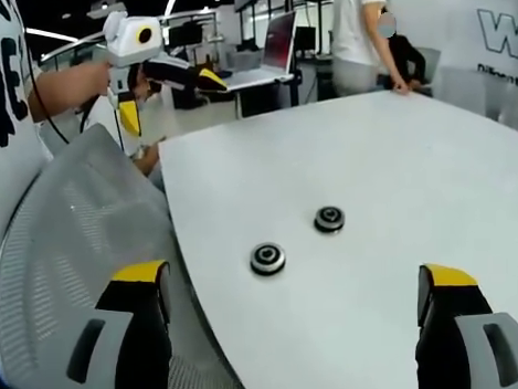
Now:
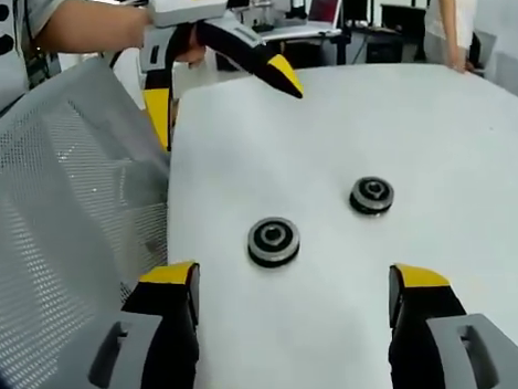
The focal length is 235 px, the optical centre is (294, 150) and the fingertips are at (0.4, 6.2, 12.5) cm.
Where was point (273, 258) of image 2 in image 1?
[269, 269]
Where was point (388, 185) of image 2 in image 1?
[339, 210]
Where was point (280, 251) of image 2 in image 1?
[273, 264]
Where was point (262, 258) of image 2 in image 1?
[261, 269]
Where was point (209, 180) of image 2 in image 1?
[200, 216]
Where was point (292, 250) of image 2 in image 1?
[281, 263]
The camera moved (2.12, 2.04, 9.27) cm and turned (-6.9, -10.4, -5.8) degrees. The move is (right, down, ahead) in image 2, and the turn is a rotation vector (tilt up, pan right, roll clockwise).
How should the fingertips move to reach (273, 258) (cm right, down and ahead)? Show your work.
In image 1: (269, 269)
Lens distortion: too large to triangulate
Depth ~ 16.2 cm
Right of the camera ~ -1.6 cm
Down from the camera ~ 8.1 cm
From the fingertips = (right, down, depth) - fingertips = (-1.6, 8.1, 16.2) - (0.4, 6.2, 12.5) = (-2.0, 1.9, 3.7) cm
Between the fingers? no
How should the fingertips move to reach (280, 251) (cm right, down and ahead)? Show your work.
In image 1: (273, 264)
Lens distortion: too large to triangulate
Depth ~ 16.4 cm
Right of the camera ~ -1.1 cm
Down from the camera ~ 7.6 cm
From the fingertips = (right, down, depth) - fingertips = (-1.1, 7.6, 16.4) - (0.4, 6.2, 12.5) = (-1.5, 1.4, 3.9) cm
Between the fingers? no
